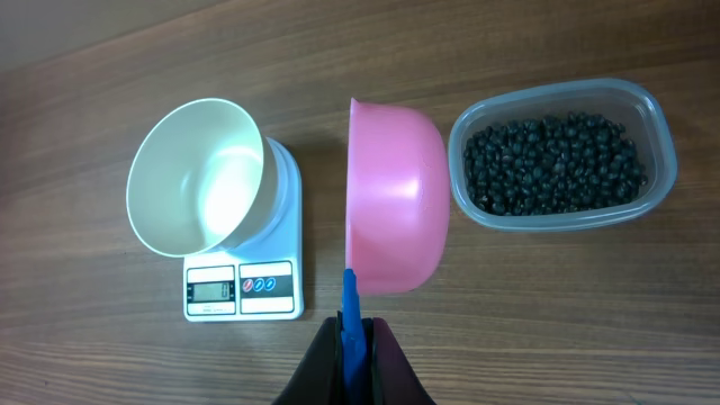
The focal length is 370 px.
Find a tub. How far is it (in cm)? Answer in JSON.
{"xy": [664, 140], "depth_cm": 26.8}
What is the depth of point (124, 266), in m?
0.498
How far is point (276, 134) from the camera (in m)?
0.472
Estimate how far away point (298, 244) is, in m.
0.401
